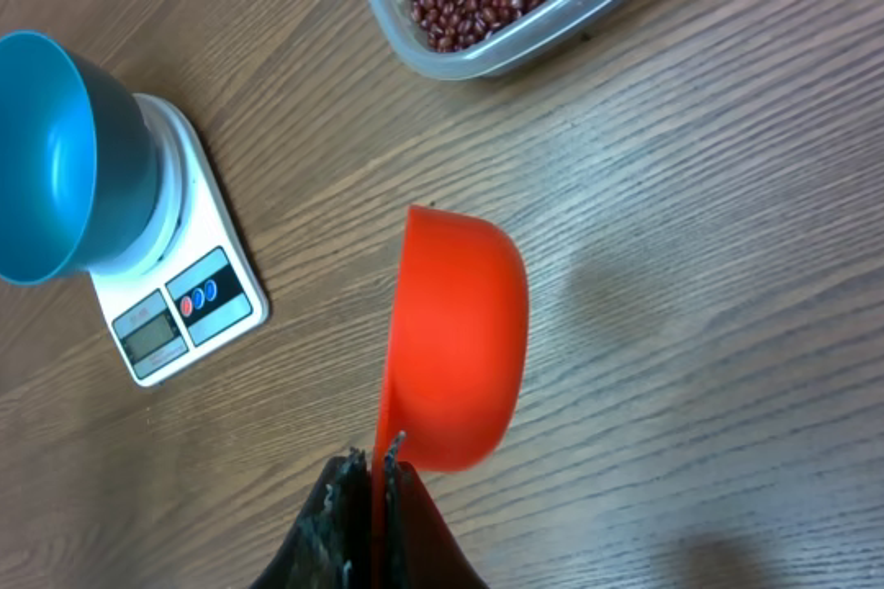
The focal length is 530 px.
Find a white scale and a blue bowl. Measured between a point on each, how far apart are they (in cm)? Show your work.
White scale: pixel (182, 300), depth: about 40.5 cm
Blue bowl: pixel (54, 166), depth: about 42.8 cm
Gap in the image plane: about 15.7 cm
Depth gap = 42.8 - 40.5 = 2.3 cm
Straight-line distance = sqrt(gap in the image plane^2 + depth gap^2) = sqrt(15.7^2 + 2.3^2) = 15.9 cm
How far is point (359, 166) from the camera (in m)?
0.352
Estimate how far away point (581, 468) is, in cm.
29.7
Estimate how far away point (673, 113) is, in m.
0.268
